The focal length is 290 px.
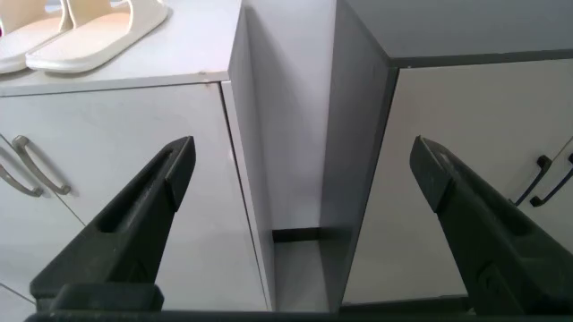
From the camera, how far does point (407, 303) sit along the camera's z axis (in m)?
0.719

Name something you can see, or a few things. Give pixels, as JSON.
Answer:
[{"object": "cream slippers", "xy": [81, 36]}]

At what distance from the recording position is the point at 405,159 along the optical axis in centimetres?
40.1

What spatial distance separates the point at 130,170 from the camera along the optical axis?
404 millimetres
